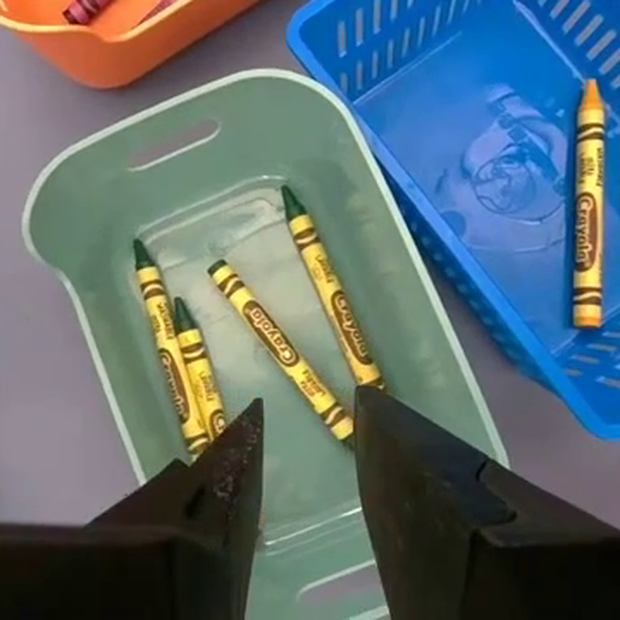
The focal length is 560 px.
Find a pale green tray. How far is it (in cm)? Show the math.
Pixel: (74, 190)
Endpoints: (120, 434), (433, 285)
Apparent span = √((433 − 120)² + (434 − 285)²) = 347 px
True span ≈ 10.6 cm
Depth = focal length × true span ÷ apparent span = 560 × 10.6 ÷ 347 = 17.1 cm
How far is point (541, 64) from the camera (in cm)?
21.3
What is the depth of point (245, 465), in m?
0.072
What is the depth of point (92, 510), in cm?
21.8
